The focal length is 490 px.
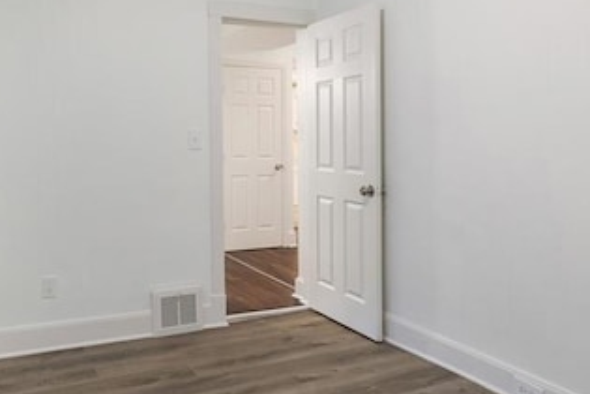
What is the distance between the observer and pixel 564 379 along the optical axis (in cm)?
253

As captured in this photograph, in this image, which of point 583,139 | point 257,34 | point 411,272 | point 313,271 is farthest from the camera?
point 257,34

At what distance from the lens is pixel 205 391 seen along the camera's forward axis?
2.54 metres

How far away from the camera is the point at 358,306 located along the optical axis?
341 centimetres

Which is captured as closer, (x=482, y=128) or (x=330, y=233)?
(x=482, y=128)

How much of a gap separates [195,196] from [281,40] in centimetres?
255

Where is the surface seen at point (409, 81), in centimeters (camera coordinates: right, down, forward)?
(64, -69, 306)

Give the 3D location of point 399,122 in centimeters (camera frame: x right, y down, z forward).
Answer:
(60, -46, 315)

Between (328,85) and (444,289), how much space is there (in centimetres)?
145

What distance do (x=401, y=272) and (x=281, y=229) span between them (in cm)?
293

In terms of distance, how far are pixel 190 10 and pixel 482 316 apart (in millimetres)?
2427

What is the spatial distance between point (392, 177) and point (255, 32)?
100 inches

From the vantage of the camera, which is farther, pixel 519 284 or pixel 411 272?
pixel 411 272

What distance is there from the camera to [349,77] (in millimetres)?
3282

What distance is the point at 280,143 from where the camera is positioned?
237 inches

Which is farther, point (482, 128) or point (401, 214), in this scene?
point (401, 214)

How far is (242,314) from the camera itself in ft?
12.0

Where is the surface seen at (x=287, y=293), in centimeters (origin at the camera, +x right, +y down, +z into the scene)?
(-11, 77, 425)

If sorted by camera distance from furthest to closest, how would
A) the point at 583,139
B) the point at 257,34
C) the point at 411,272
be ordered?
the point at 257,34
the point at 411,272
the point at 583,139

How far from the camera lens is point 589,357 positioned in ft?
7.99

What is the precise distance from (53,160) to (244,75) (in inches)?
131

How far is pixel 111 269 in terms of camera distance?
2997 millimetres

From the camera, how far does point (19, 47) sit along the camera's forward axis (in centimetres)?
255
